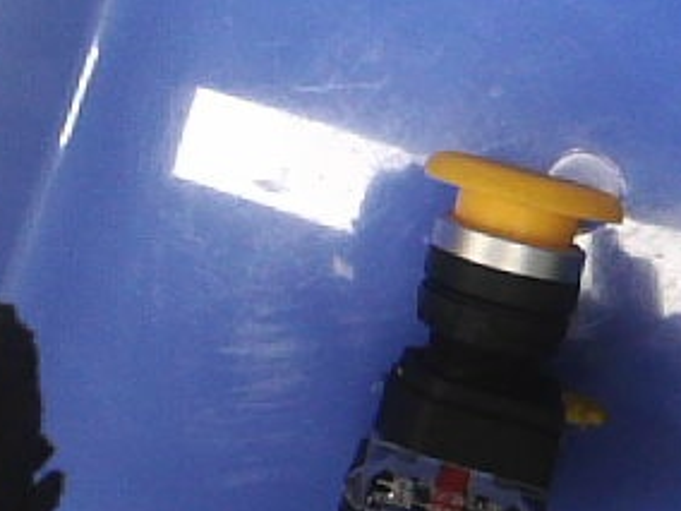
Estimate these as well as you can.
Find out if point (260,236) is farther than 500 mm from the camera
no

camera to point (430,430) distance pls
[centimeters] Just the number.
21.7

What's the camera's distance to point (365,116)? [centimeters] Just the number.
24.9

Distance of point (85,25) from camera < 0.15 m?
no

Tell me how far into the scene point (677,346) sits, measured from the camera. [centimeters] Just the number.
24.1

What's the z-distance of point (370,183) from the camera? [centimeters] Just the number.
24.9

